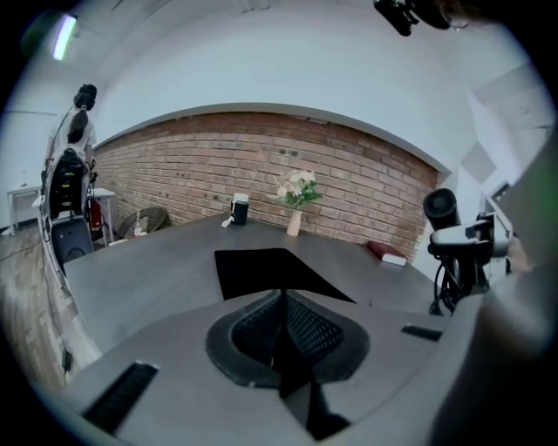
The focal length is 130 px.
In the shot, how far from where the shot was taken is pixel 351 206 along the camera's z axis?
73.7cm

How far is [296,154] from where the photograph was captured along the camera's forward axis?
0.723 m

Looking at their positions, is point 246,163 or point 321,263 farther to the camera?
point 246,163

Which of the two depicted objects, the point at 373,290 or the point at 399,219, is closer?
the point at 373,290

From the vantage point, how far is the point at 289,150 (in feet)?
2.374

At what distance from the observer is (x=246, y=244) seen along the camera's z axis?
0.462m

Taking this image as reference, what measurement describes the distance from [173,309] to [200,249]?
21.9 cm

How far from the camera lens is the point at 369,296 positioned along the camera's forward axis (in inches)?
11.13

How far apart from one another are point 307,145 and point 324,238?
0.559m

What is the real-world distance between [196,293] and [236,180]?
0.729 meters

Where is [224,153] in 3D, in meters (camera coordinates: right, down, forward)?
(-0.373, -0.462, 0.774)

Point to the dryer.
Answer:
(441, 209)

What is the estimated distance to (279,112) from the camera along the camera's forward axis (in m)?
0.638

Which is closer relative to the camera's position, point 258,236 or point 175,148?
point 258,236

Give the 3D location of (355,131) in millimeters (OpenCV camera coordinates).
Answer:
(453, -556, 642)

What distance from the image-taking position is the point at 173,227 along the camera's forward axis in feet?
1.444

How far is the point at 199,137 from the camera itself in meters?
0.770

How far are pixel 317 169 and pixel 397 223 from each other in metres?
0.645
